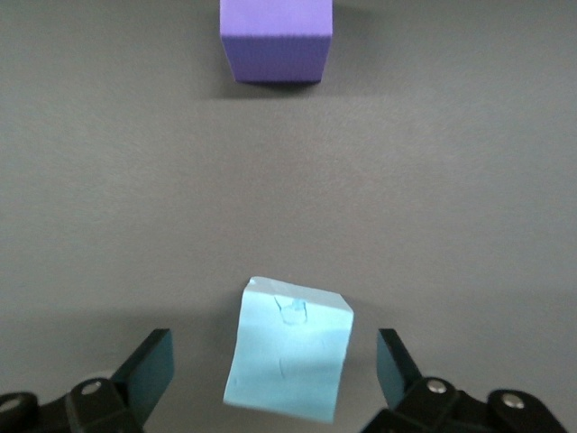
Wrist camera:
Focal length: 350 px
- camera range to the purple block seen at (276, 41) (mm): 195
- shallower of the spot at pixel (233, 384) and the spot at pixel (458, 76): spot at pixel (233, 384)
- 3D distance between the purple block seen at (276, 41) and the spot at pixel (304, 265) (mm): 142
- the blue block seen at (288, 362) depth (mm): 179
